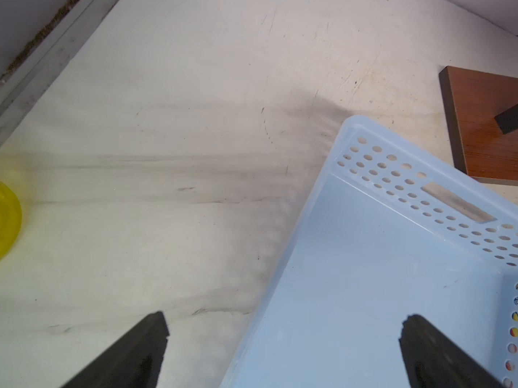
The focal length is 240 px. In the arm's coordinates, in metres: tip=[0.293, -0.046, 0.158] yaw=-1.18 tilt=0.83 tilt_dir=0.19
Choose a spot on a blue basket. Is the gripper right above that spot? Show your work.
Blue basket: pixel (407, 240)
Where the gripper would land: (257, 301)
Gap right in the picture ≈ 0.163 m
Gap up in the picture ≈ 0.054 m
Picture right, in the arm's axes = (cos(yaw), sin(yaw)) = (cos(-1.18), sin(-1.18)) = (0.381, -0.925)
Picture up, in the arm's axes = (-sin(yaw), cos(yaw)) = (0.925, 0.381)
Move = gap right · picture right + gap up · picture up = 0.163 · (0.381, -0.925) + 0.054 · (0.925, 0.381) = (0.112, -0.130) m
New position = tip + move = (0.293, -0.046) + (0.112, -0.130) = (0.405, -0.176) m
Length of the move = √(0.112² + (-0.130)²) = 0.172 m
Lined up (within 0.02 m)? 0.172 ≥ 0.02, so no
